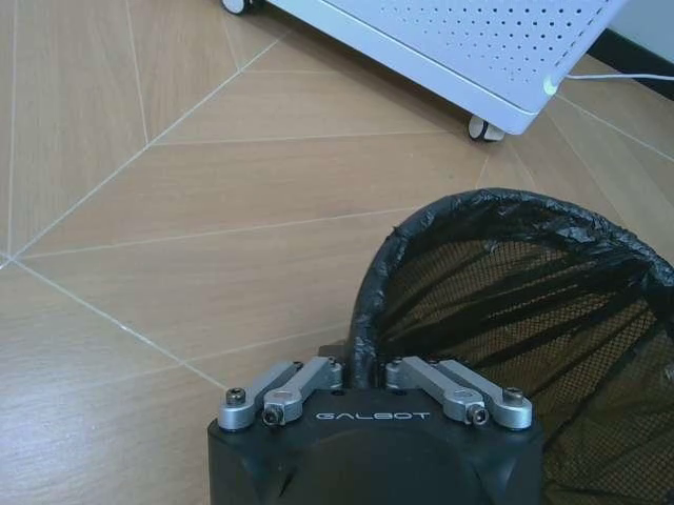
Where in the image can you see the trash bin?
(507, 304)

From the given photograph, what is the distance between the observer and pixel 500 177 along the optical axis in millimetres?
666

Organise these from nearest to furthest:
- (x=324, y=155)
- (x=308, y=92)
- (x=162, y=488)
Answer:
(x=162, y=488)
(x=324, y=155)
(x=308, y=92)

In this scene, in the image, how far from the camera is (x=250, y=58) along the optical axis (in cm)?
65.0

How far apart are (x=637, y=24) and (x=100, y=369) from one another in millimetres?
1167

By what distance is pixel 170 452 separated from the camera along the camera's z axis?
1.202 ft

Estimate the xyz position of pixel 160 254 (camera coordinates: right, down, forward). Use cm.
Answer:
(-19.5, -0.6, 45.6)

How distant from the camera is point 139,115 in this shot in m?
0.54

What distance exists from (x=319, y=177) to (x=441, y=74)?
0.790 feet

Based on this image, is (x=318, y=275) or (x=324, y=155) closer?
(x=318, y=275)

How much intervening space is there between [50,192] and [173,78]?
0.24 metres

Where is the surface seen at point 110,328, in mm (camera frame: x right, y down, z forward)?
(-223, 68, 405)

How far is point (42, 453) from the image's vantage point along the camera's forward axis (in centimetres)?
34.2

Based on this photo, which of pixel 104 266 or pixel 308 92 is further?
pixel 308 92

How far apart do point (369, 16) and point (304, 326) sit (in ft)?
1.48

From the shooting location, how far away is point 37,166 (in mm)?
469

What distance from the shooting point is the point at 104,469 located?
1.142ft

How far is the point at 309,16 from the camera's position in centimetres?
62.8
